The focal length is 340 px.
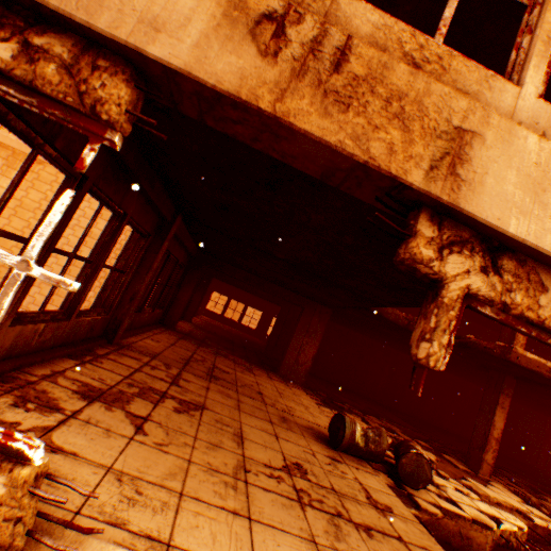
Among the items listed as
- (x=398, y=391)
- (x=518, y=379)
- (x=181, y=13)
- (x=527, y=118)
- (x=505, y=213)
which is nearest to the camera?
(x=181, y=13)

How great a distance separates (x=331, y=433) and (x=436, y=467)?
13.4 feet

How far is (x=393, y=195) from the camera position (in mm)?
1987

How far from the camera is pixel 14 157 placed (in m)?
44.0

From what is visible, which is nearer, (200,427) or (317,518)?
(317,518)

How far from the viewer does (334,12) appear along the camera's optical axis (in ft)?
6.47

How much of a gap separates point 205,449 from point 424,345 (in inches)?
105

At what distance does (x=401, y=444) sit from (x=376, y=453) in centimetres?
105

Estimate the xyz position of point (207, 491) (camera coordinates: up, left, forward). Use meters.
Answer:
(-1.71, 0.53, 2.86)

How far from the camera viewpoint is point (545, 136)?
6.89 ft

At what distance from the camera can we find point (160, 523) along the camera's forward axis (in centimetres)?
228

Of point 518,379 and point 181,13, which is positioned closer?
point 181,13

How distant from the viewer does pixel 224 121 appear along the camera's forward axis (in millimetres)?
1990

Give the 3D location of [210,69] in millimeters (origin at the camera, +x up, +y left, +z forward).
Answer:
(1069, 336, 1711)

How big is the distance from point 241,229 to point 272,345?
1146 cm

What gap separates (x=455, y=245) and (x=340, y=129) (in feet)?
3.16

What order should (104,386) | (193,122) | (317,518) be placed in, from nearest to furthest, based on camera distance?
(193,122)
(317,518)
(104,386)

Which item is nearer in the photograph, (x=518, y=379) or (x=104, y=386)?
(x=104, y=386)

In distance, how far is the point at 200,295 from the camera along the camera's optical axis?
16.2 metres

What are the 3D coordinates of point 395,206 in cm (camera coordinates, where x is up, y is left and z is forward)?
(44, -77, 212)

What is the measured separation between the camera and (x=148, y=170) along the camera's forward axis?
172 inches

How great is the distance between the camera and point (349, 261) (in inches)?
192

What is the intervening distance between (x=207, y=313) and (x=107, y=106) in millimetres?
24853
